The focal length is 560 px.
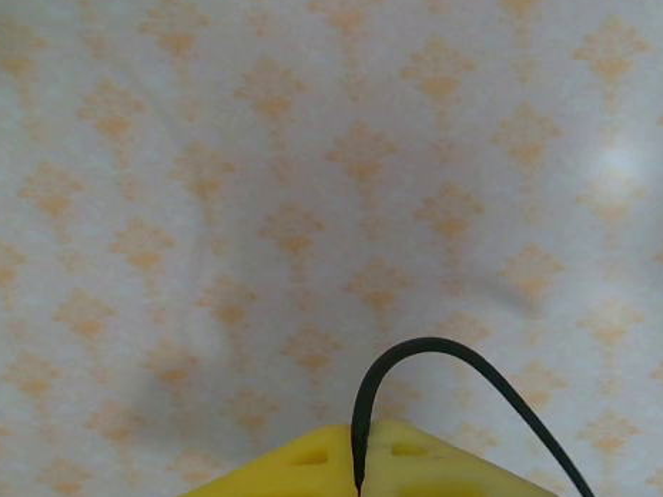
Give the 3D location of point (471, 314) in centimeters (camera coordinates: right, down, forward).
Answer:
(13.2, 6.2, 52.3)

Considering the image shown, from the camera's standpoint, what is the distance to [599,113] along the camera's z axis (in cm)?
46.0

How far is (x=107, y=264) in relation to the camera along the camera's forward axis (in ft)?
1.77

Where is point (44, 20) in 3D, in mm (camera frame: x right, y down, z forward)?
(-239, -191, 479)

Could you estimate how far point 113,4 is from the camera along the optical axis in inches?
18.51

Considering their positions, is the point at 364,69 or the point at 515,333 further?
the point at 515,333

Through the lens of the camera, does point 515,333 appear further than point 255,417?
No

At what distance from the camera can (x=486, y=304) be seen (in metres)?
0.52

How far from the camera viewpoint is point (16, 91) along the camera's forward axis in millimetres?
498

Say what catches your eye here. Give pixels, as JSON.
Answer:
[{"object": "black cable", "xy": [492, 375]}]

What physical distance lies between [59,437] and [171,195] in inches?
11.64

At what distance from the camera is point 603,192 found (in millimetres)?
479

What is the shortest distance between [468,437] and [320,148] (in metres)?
0.32

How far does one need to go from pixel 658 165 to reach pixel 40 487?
699 millimetres

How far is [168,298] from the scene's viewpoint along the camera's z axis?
54.4 cm

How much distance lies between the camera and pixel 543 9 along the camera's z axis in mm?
442

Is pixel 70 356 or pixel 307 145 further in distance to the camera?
pixel 70 356

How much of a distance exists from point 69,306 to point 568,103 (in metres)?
0.50
